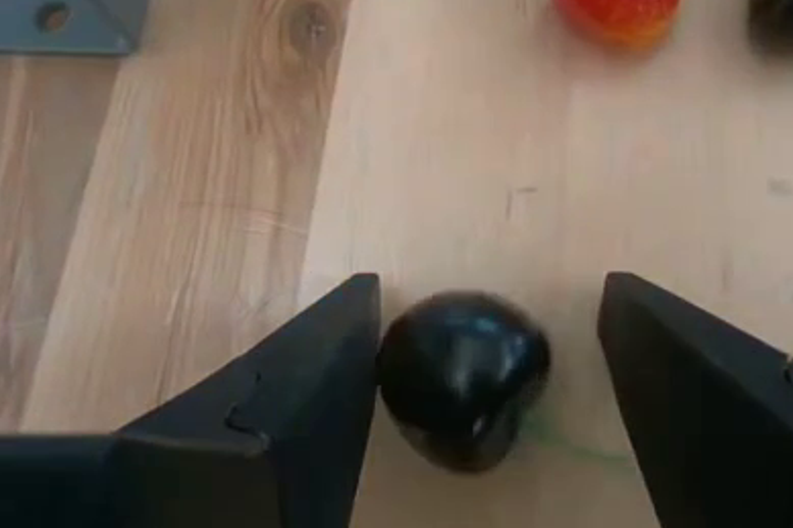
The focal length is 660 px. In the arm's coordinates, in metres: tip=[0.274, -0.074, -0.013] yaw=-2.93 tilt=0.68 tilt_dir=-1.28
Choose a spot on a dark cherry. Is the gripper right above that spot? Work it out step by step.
Dark cherry: at (461, 380)
Spot straight below the gripper: (505, 302)
Error right in the image ~ -0.006 m
Error up in the image ~ -0.014 m
Image right, in the arm's axes = (cos(yaw), sin(yaw)) = (cos(-2.93), sin(-2.93)) = (-0.978, -0.210)
Image up, in the arm's axes = (-sin(yaw), cos(yaw)) = (0.210, -0.978)
Move = error right * image right + error up * image up = -0.006 * (-0.978, -0.210) + (-0.014) * (0.210, -0.978) = (0.003, 0.015) m
New position = tip + move = (0.274, -0.074) + (0.003, 0.015) = (0.277, -0.059) m
Distance to move = sqrt(0.003**2 + 0.015**2) = 0.015 m
Lined up (within 0.02 m)? 0.015 < 0.02, so yes
